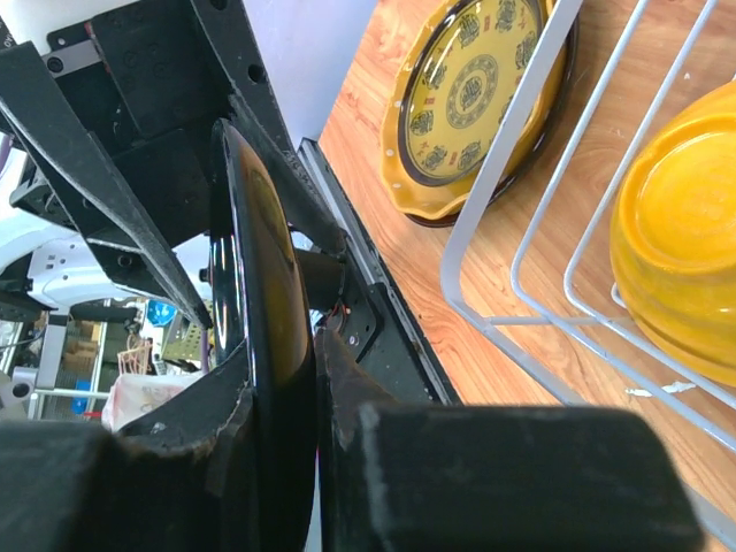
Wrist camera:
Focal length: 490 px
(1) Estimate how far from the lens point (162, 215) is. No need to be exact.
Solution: Roughly 22 centimetres from the viewpoint.
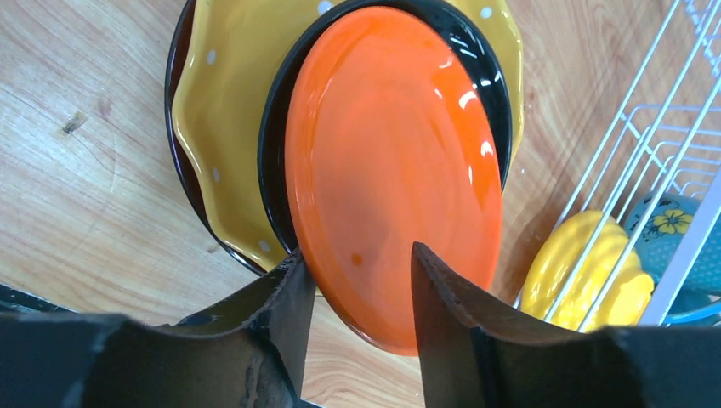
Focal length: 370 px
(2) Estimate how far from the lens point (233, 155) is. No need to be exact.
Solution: Roughly 16 centimetres from the viewpoint.
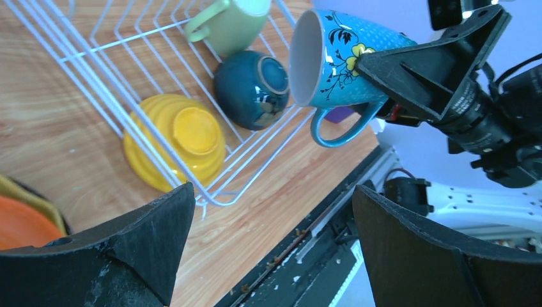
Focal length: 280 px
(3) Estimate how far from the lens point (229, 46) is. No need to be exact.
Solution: Roughly 41 centimetres from the viewpoint.
